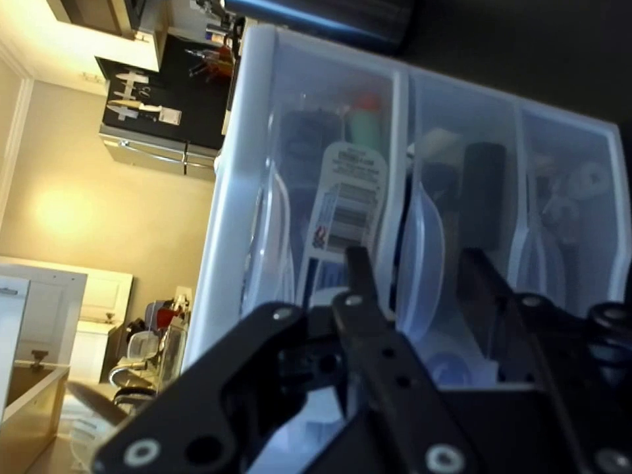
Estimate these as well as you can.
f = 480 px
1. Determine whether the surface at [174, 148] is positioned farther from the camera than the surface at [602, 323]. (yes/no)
yes
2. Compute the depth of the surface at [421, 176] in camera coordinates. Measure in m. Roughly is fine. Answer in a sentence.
The camera is separated from the surface at [421, 176] by 0.2 metres.
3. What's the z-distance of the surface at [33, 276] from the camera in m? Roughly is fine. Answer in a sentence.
The estimated depth of the surface at [33, 276] from the camera is 2.2 metres.
